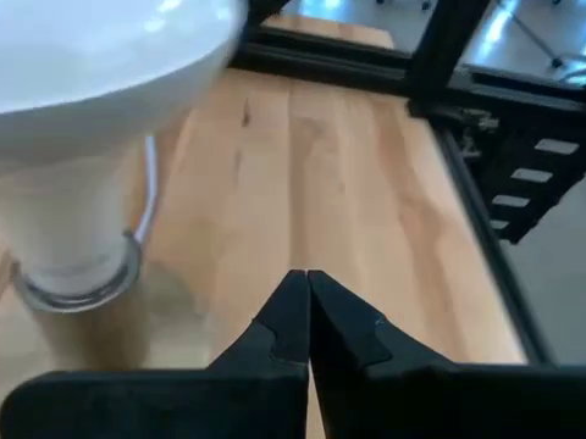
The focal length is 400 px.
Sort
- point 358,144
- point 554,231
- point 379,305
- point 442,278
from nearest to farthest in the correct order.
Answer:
point 379,305 → point 442,278 → point 358,144 → point 554,231

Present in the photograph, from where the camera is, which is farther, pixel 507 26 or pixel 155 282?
pixel 507 26

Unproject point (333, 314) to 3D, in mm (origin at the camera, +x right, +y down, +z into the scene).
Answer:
(8, 19, 79)

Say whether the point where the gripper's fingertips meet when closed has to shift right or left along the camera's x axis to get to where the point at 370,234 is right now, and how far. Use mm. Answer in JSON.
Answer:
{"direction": "right", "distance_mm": 50}

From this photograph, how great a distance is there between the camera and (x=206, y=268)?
231 millimetres

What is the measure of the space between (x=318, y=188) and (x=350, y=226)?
0.04 metres

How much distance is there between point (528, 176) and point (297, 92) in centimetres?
30.0

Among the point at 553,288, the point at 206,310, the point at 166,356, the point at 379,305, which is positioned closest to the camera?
the point at 166,356

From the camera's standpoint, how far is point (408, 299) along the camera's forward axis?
24.7 cm

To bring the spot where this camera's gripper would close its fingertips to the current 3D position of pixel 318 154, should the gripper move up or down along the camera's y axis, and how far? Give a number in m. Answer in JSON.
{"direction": "up", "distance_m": 0.074}

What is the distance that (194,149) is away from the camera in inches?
11.89

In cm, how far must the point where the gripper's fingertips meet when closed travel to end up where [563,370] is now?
7.5

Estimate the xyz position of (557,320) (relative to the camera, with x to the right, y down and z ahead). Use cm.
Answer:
(79.3, 30.4, 122.3)

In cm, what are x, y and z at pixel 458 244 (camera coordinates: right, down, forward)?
(11.8, 1.8, 29.0)

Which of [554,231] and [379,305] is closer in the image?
[379,305]

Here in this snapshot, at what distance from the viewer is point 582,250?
147.0cm

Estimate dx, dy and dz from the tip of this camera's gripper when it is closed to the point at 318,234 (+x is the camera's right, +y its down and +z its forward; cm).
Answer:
(1.3, -1.0, 15.9)

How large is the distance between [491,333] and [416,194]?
119 millimetres

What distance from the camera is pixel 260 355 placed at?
0.06m

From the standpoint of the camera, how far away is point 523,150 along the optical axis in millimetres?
462

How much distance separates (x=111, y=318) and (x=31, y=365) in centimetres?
7.9

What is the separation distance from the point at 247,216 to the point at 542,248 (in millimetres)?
1486

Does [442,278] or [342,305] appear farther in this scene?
[442,278]

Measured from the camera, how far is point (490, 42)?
276.7 centimetres

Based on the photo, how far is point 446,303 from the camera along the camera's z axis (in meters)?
0.25

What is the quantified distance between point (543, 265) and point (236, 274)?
1.45 metres

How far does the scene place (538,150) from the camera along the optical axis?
46.1 cm
